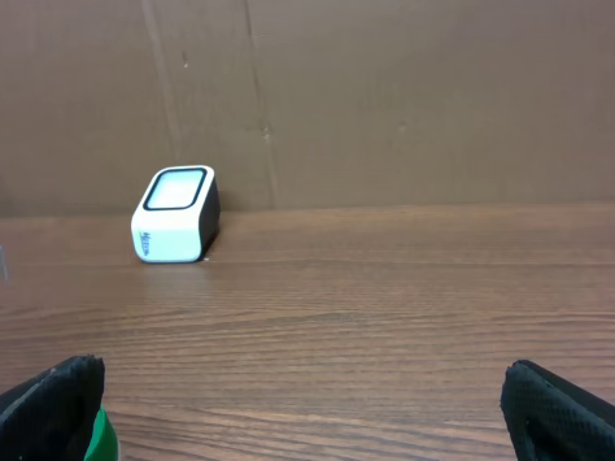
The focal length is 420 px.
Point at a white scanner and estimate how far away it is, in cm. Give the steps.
Location: (174, 216)
Edges: (132, 214), (219, 214)
Size in pixels = 219 − 132 = 87 px
True size ≈ 11.1 cm
Depth = focal length × true size / size in pixels = 420 × 11.1 / 87 = 53.6 cm
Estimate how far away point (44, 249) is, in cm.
60.4
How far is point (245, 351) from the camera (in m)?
0.372
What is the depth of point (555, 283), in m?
0.414
